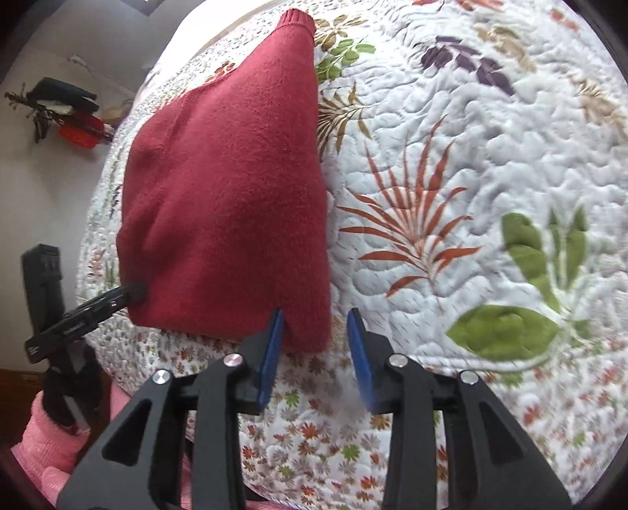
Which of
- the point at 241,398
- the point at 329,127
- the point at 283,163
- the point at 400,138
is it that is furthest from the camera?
the point at 329,127

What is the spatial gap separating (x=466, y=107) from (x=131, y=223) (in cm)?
29.5

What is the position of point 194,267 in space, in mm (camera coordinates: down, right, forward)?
(7, -84, 153)

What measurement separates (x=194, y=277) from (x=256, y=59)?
19.0 cm

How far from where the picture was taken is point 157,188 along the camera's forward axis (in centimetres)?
19.1

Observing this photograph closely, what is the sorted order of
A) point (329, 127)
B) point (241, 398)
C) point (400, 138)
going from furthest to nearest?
point (329, 127)
point (400, 138)
point (241, 398)

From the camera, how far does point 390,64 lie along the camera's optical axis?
15.9 centimetres

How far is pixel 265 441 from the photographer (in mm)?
145

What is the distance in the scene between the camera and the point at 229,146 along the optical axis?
139 mm

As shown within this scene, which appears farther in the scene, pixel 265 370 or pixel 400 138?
pixel 400 138

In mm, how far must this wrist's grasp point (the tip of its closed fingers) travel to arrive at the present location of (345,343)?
39

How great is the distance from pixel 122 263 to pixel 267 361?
0.690 ft

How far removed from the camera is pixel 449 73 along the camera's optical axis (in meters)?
0.113

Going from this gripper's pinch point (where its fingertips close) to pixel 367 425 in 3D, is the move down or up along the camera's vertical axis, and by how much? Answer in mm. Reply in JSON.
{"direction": "down", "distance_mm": 75}

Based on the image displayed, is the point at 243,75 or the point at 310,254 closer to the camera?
the point at 310,254

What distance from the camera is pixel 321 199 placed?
13.4cm

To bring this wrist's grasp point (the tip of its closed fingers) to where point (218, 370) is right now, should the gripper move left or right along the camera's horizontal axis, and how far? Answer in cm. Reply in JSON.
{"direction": "left", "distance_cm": 3.3}

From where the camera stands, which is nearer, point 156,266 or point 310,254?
point 310,254

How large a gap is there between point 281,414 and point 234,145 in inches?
7.55

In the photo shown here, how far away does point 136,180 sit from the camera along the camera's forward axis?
202mm

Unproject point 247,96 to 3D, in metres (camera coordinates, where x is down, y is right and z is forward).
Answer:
(-0.113, -0.047, 0.137)

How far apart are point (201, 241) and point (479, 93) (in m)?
0.212

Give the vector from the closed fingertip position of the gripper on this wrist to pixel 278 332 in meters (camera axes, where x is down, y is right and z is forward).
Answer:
(-0.003, -0.018, -0.027)

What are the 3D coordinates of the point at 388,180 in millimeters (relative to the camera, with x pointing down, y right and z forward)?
(-50, 48, 148)

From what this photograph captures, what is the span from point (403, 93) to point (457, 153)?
2.85 inches

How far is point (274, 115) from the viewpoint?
0.411 feet

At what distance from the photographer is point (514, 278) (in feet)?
0.302
